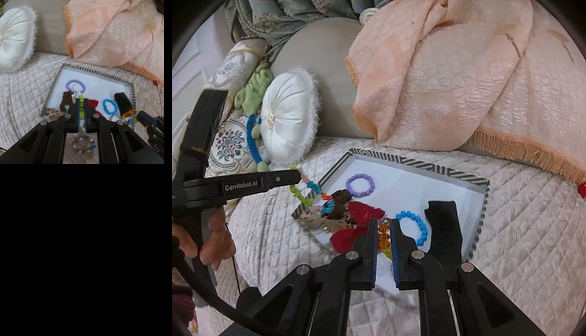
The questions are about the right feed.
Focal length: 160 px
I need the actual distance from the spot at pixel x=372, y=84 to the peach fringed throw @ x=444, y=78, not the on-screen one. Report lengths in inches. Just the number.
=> 6
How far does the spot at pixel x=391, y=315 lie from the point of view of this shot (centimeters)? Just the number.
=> 17
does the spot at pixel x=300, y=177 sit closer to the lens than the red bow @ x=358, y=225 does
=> Yes
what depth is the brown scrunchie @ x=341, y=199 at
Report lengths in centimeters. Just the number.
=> 31
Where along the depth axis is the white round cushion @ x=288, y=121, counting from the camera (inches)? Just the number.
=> 17
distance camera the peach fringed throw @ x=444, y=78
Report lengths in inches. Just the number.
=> 10
